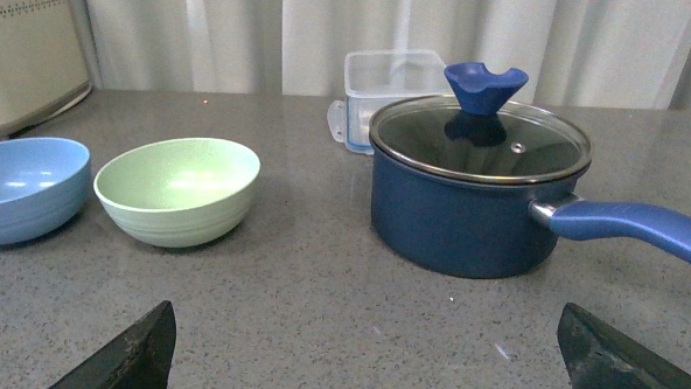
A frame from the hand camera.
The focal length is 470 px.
Query: Does the part of the dark blue lidded pot at (x=477, y=198) lie within pixel columns 0 to width / 2?
a. yes b. no
Result: b
Query: Is the green bowl at (x=178, y=188) closer to the right or left edge of the photo?
a. right b. left
Result: b
